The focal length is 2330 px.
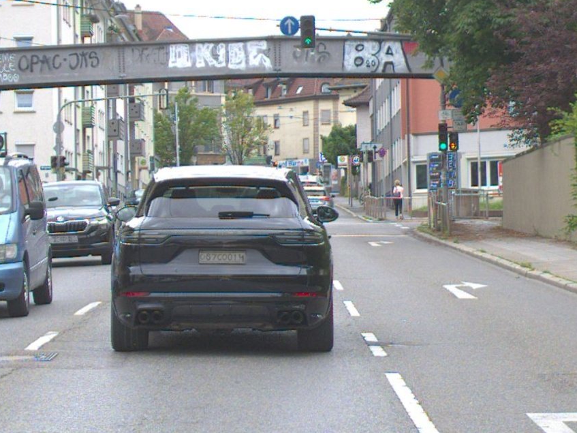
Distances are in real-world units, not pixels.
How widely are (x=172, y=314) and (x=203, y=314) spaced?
27 cm

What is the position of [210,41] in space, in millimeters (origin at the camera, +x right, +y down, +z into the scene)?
(-2489, -5573, 74989)

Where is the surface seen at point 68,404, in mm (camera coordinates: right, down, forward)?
(-1525, 1293, 16185)

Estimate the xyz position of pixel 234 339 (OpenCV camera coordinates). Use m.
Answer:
(-0.46, 1.05, 20.08)

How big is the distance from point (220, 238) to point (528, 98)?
33.2 m

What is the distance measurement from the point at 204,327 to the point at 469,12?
38942mm

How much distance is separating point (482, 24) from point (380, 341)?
33.7 meters

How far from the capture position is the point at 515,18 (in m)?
55.6

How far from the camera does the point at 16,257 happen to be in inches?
1054

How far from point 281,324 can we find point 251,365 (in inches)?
17.6

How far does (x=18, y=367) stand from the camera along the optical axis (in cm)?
1919

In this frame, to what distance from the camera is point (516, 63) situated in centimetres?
5736

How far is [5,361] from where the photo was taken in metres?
20.0

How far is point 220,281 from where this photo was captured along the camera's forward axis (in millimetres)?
19517

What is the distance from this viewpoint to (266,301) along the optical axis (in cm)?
1955

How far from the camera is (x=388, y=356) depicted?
20326 millimetres

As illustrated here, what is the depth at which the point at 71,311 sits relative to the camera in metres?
28.3

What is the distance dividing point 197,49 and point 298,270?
183 feet
